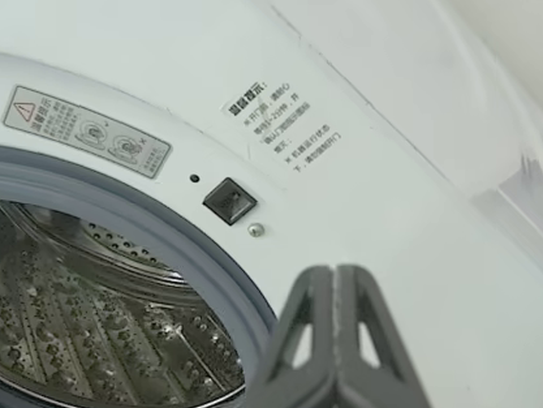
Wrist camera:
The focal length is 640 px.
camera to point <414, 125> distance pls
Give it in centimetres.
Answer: About 32.6 cm
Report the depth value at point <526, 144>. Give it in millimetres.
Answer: About 559 mm
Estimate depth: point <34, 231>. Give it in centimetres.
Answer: About 87.3 cm
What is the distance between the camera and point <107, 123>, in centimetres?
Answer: About 33.9 cm
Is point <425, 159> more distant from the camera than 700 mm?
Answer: Nope
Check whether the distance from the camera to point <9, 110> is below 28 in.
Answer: Yep
